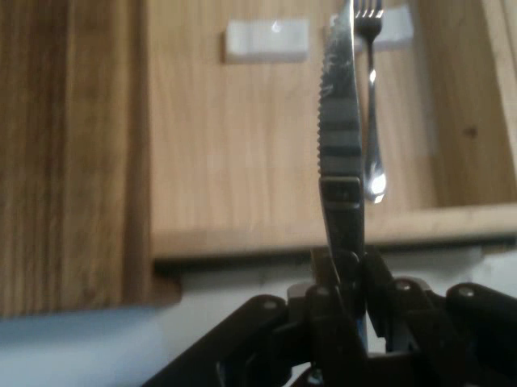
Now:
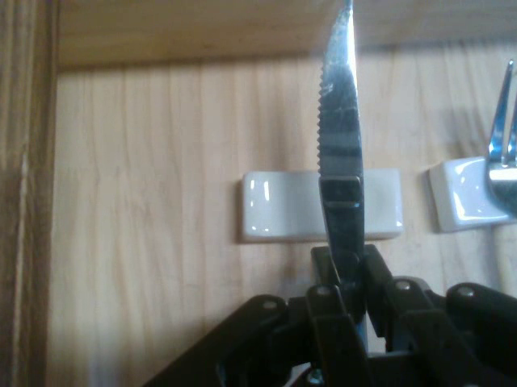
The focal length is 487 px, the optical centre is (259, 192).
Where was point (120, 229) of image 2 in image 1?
[157, 58]
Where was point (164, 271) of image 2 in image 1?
[181, 79]
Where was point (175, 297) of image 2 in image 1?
[188, 92]
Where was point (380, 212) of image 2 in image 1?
[295, 44]
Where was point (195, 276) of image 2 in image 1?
[198, 81]
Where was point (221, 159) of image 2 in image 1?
[211, 22]
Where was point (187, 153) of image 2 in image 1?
[192, 19]
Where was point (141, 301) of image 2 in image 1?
[170, 94]
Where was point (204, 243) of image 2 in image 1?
[203, 65]
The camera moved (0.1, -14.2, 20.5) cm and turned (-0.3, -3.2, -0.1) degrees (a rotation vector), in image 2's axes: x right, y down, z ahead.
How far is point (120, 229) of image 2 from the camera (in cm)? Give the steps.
In image 1: (157, 58)
Lens distortion: small
Without the rotation = (157, 58) rotated by (0.3, 3.2, 0.1) degrees = (185, 56)
Shift in y = 56 - 229 = -173 px
Pixels from centre = 56 - 192 = -136 px
Depth = (focal length * move down - pixels from centre * move ahead) / shift = (487 * (-14.2) - (-136) * 20.5) / (-173) = (-6915.4 - (-2788)) / (-173) = -4127.4 / (-173) = 23.9 cm
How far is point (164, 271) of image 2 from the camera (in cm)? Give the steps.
In image 1: (181, 79)
Lens distortion: small
Without the rotation = (181, 79) rotated by (0.3, 3.2, 0.1) degrees = (209, 77)
Shift in y = 77 - 271 = -194 px
Pixels from centre = 77 - 192 = -115 px
Depth = (focal length * move down - pixels from centre * move ahead) / shift = (487 * (-14.2) - (-115) * 20.5) / (-194) = (-6915.4 - (-2357.5)) / (-194) = -4557.9 / (-194) = 23.5 cm
